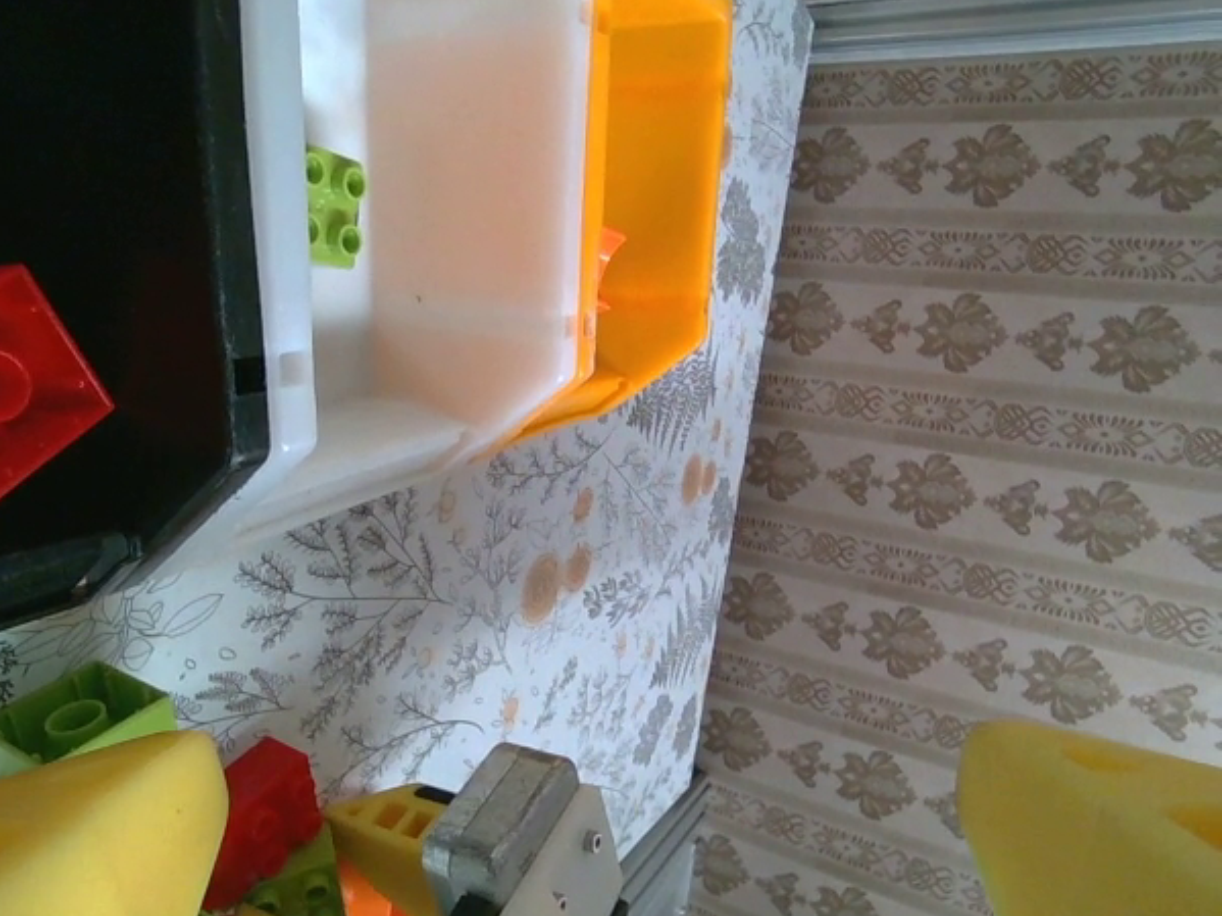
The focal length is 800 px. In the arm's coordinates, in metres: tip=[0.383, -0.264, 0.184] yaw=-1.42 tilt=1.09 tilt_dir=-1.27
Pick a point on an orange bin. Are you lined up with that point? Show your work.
Orange bin: at (662, 39)
Spot straight below the gripper: (16, 566)
Error right in the image ≈ 0.265 m
Error up in the image ≈ 0.126 m
Image right, in the arm's axes = (cos(yaw), sin(yaw)) = (cos(-1.42), sin(-1.42)) = (0.150, -0.989)
Image up, in the arm's axes = (-sin(yaw), cos(yaw)) = (0.989, 0.150)
Move = error right × image right + error up × image up = 0.265 × (0.150, -0.989) + 0.126 × (0.989, 0.150) = (0.164, -0.243) m
New position = tip + move = (0.383, -0.264) + (0.164, -0.243) = (0.547, -0.507) m
Length of the move = √(0.164² + (-0.243)²) = 0.293 m
Lined up (within 0.02 m)? 0.293 ≥ 0.02, so no
